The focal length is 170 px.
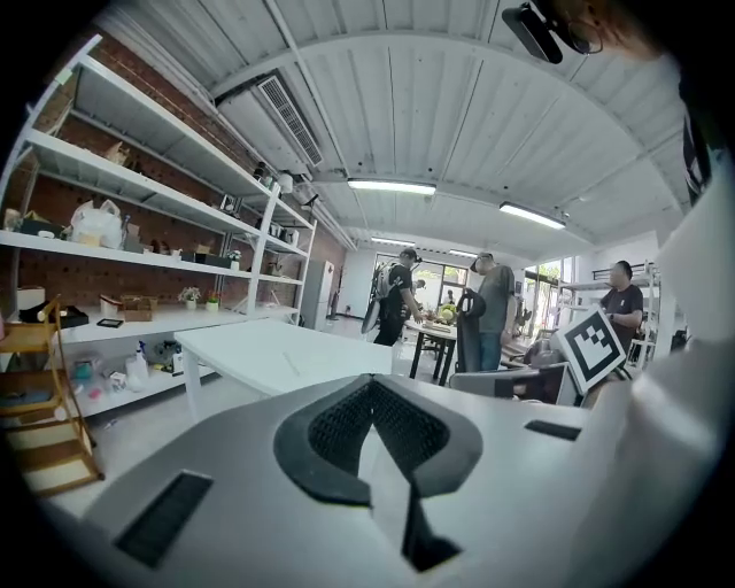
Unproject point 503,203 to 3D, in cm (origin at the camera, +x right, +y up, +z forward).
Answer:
(185.9, 121.4, 187.6)

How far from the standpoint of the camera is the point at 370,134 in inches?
66.11

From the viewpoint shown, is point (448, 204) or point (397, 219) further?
point (397, 219)

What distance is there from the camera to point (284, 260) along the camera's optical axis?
9.662 ft

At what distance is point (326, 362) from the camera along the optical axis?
1.974 ft

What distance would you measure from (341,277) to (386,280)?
11.933ft

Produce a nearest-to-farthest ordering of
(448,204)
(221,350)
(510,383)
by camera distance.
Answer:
1. (510,383)
2. (221,350)
3. (448,204)

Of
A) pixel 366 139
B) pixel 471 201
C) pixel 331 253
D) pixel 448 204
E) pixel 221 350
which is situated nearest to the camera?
pixel 221 350

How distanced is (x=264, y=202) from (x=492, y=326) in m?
2.781

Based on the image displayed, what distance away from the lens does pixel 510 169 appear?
1582 mm

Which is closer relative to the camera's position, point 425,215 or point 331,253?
point 425,215

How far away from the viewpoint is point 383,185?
2.125 m

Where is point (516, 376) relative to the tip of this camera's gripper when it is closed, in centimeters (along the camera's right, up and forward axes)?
(14.6, -3.5, 2.8)

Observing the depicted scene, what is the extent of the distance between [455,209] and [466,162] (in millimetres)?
1251

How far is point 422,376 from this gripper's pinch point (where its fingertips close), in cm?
269.1

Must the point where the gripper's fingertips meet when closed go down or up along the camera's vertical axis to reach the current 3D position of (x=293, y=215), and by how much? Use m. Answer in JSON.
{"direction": "up", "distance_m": 1.013}

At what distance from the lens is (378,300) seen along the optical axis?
2.196 meters

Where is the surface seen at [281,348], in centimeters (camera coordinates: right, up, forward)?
(-34.5, -22.7, 63.0)

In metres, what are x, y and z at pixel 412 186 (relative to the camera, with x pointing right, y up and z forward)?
(0.579, 1.378, 2.026)

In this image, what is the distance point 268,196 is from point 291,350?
1.667 m

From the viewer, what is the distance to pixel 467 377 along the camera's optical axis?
0.171 meters

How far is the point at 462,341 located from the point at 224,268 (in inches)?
68.51

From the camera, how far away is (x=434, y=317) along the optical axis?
1.946 m

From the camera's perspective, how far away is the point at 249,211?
6.268 feet

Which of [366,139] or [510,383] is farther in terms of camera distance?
[366,139]

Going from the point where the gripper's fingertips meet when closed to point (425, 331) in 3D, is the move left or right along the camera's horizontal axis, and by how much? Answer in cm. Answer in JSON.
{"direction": "right", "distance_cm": 60.2}

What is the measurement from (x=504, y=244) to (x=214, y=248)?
224.68 inches
